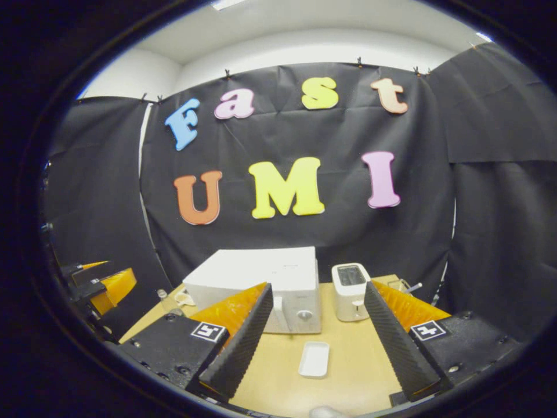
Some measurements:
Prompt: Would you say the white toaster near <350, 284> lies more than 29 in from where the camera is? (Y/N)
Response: N

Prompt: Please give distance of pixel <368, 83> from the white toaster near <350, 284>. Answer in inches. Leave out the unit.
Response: 44.9

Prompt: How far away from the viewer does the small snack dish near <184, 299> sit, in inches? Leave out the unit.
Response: 28.6

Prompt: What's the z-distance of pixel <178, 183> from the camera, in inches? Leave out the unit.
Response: 35.0

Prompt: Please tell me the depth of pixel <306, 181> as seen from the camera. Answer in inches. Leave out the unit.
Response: 35.0

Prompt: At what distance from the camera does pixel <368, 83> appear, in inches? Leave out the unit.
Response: 28.1

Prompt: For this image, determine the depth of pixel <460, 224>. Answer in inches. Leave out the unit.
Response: 24.2

